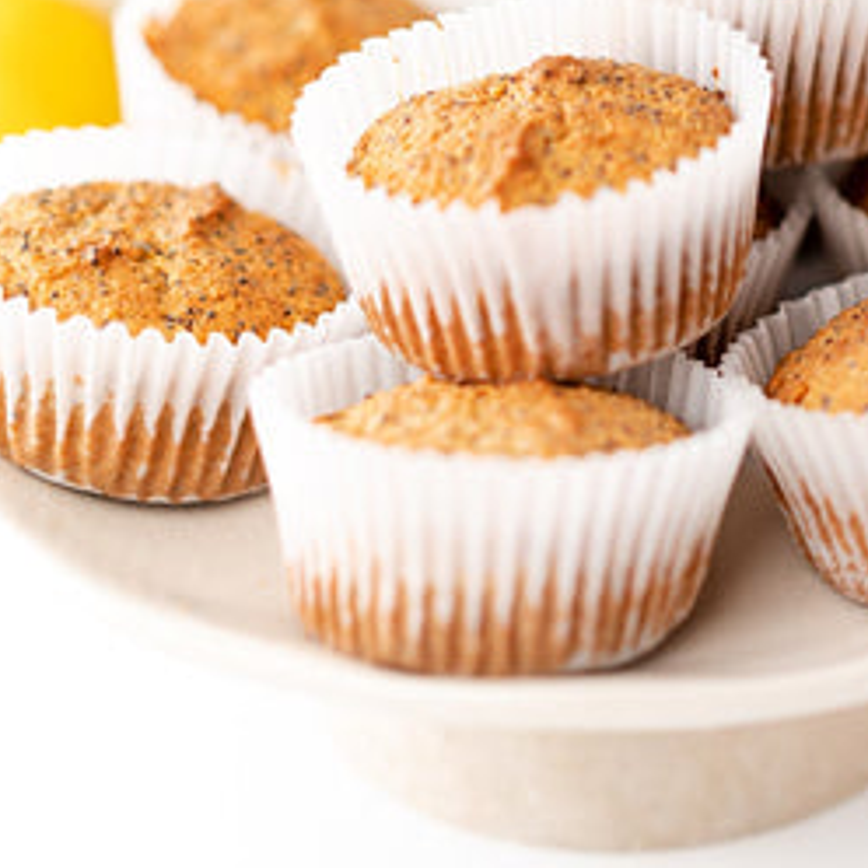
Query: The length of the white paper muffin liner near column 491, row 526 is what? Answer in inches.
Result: 2.6 inches
